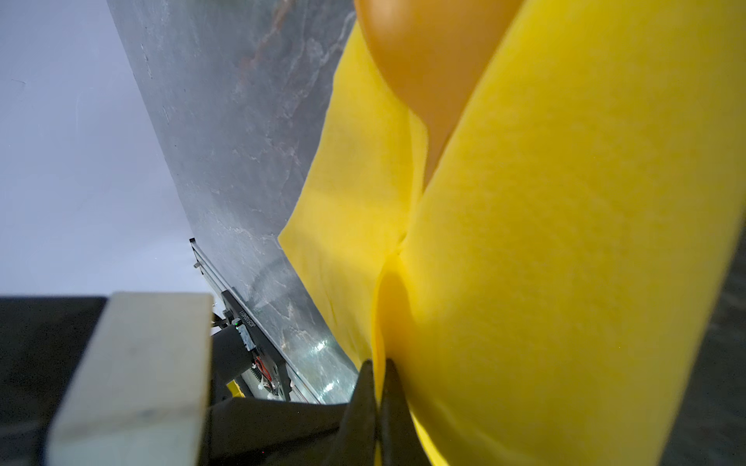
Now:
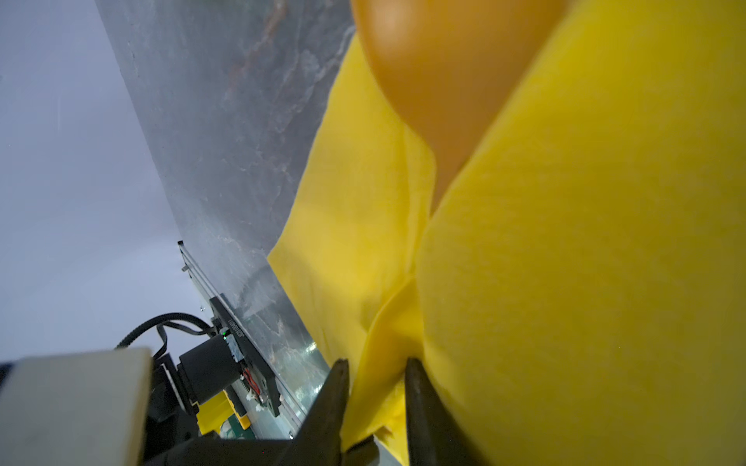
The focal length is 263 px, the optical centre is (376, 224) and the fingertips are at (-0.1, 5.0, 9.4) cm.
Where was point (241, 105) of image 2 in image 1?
[251, 96]
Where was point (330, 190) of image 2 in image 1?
[339, 168]
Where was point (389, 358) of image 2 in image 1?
[390, 318]
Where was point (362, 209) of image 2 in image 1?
[368, 184]
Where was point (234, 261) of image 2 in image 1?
[246, 250]
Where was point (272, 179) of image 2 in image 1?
[281, 165]
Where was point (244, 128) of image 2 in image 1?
[255, 117]
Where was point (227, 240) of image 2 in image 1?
[238, 230]
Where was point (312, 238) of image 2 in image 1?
[322, 216]
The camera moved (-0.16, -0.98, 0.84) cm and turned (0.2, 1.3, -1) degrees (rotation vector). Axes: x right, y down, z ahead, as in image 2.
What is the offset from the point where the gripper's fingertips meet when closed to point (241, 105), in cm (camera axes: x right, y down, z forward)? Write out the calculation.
In image 1: (251, 96)
Lens distortion: small, but non-square pixels can throw off triangulation
Estimated depth ≈ 13.4 cm
Right of the camera ≈ -6.9 cm
Down from the camera ≈ -5.7 cm
From the fingertips = (right, down, depth) − fingertips = (-6.9, -5.7, 13.4) − (-0.1, 5.0, 9.4) = (-6.8, -10.7, 4.0) cm
Would the fingertips close on that exact spot? no
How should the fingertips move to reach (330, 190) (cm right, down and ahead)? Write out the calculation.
In image 1: (339, 168)
Lens distortion: small
With the camera's turn undone = (339, 168) rotated by (-0.2, -1.3, 1) degrees = (334, 168)
Shift in y = 168 − 190 = -22 px
Pixels from centre = 168 − 224 = -56 px
Depth = (focal length × move down − pixels from centre × move ahead) ÷ shift = (263 × (-0.98) − (-56) × 0.84) ÷ (-22) = (-257.74 − (-47.04)) ÷ (-22) = -210.7 ÷ (-22) = 9.6 cm
Right of the camera = (x − centre x) × depth ÷ focal length = (330 − 376) × 9.6 ÷ 263 = -1.7 cm
Down from the camera = (y − centre y) × depth ÷ focal length = (190 − 224) × 9.6 ÷ 263 = -1.2 cm
From the fingertips = (right, down, depth) − fingertips = (-1.7, -1.2, 9.6) − (-0.1, 5.0, 9.4) = (-1.6, -6.2, 0.2) cm
Would the fingertips close on that exact spot? no
